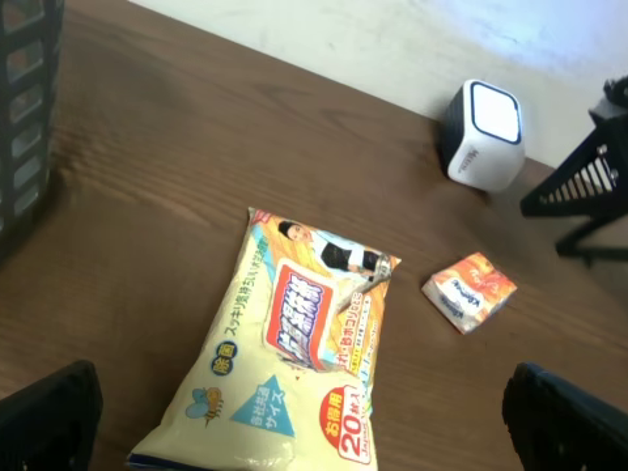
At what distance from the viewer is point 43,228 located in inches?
11.27

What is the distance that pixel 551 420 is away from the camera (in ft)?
0.256

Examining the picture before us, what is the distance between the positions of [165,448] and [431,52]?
1.843 ft

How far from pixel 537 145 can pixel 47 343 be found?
69.0cm

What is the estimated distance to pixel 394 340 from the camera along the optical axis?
13.32 inches

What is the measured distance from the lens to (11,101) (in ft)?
0.605

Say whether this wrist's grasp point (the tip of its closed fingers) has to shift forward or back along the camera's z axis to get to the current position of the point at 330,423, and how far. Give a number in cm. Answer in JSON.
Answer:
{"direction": "forward", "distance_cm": 12.4}

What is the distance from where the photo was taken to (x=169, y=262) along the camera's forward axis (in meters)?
0.306

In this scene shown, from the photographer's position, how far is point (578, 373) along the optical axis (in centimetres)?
39.2

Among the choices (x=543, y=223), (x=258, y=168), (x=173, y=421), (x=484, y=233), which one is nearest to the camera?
(x=173, y=421)

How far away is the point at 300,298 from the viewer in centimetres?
27.8

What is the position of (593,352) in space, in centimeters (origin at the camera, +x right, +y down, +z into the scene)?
(27.3, 11.4, 42.0)

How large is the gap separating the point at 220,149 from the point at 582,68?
1.657 feet

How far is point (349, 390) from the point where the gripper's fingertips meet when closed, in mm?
153

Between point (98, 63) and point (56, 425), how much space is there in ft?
1.466

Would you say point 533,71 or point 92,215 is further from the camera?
point 533,71

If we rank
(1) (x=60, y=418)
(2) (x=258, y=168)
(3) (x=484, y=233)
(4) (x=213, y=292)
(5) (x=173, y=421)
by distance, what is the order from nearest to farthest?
(1) (x=60, y=418), (5) (x=173, y=421), (4) (x=213, y=292), (2) (x=258, y=168), (3) (x=484, y=233)

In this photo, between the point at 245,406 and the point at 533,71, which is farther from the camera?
the point at 533,71

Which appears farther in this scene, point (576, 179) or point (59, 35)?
point (576, 179)

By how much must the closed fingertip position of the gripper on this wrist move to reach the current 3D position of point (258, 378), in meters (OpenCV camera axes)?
(-0.025, 0.040, 0.123)

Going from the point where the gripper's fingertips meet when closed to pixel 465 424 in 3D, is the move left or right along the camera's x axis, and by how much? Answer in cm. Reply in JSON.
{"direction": "right", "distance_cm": 11.4}

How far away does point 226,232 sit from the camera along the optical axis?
1.133 feet

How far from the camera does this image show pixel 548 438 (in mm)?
80

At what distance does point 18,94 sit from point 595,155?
0.335m

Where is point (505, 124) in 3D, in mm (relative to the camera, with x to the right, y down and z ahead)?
(231, -134, 519)

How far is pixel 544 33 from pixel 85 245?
0.588 metres

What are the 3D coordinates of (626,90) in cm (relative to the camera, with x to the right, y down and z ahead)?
(23.1, -10.7, 31.9)
